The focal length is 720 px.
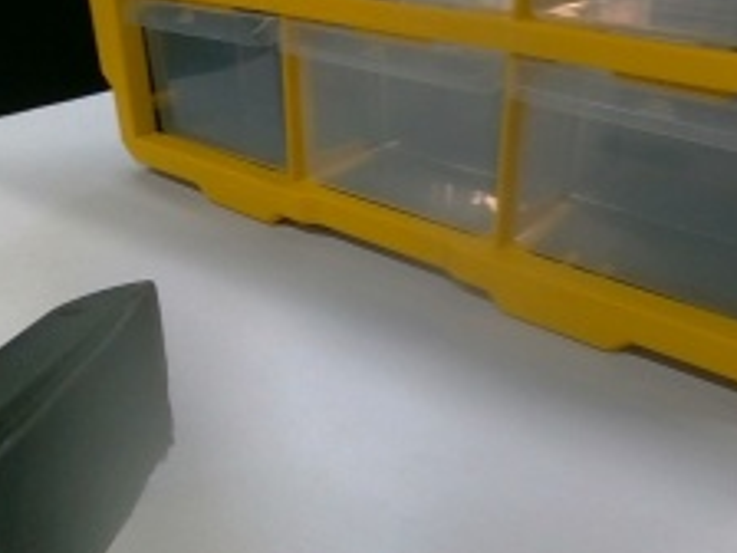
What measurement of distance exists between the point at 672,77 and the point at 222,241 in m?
0.23

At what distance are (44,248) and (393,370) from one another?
0.20m

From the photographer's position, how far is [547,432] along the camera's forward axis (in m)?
0.24

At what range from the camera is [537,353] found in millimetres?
277

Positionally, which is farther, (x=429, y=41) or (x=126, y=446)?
(x=429, y=41)

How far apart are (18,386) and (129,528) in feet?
0.52

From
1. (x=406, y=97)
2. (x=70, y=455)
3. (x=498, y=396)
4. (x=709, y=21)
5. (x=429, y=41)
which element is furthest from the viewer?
(x=406, y=97)

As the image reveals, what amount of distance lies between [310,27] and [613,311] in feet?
0.59

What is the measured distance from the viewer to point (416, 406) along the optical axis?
0.829 ft

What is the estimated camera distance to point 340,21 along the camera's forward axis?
1.010 feet

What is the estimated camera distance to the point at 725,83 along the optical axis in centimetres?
21.5

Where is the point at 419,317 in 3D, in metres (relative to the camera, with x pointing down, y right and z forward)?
(0.017, 0.022, 0.302)

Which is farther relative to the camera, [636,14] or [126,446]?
[636,14]

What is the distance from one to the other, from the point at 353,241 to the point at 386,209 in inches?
1.23

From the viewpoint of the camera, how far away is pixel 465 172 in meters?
0.31

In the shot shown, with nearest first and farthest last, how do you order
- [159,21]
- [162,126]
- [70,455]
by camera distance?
[70,455]
[159,21]
[162,126]

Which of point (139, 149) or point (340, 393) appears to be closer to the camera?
point (340, 393)

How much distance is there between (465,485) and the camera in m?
0.22

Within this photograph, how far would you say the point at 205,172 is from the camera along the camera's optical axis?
1.317 ft

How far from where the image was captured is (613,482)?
21.8 centimetres

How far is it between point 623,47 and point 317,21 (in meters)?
0.14

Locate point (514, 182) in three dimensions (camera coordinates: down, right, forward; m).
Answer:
(-0.039, 0.061, 0.289)

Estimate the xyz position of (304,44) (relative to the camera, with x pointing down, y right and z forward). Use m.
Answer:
(-0.104, -0.028, 0.323)
